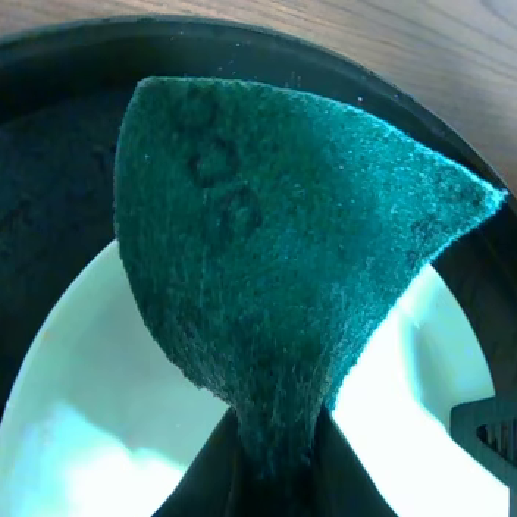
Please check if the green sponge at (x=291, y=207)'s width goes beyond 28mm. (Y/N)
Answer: Y
